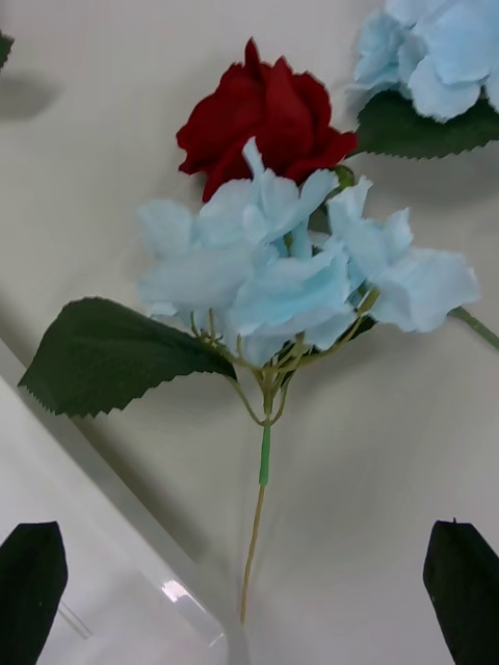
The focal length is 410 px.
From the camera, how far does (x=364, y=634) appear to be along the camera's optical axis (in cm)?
27.0

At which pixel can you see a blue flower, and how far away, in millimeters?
(291,270), 167 millimeters

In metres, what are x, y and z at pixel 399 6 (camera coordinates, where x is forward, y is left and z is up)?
(0.212, -0.080, 0.172)

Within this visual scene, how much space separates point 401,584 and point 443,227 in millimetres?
243

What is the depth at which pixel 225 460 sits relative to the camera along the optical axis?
0.251m

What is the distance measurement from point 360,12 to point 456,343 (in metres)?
0.224

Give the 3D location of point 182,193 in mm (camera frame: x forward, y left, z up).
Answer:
(243, 39, 83)

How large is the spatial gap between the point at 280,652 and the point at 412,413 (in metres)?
0.177

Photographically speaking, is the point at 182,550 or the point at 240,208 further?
the point at 182,550

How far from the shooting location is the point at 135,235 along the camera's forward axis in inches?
9.41

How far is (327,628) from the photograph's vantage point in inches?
10.46

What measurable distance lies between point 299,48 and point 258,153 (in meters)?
0.116

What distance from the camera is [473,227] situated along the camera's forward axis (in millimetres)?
273

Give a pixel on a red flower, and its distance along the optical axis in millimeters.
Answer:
(265, 109), 185 millimeters

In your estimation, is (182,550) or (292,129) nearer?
(292,129)

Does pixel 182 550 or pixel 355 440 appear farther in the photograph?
pixel 355 440

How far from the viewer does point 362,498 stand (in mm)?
266

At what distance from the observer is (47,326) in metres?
0.233

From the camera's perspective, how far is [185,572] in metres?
0.217
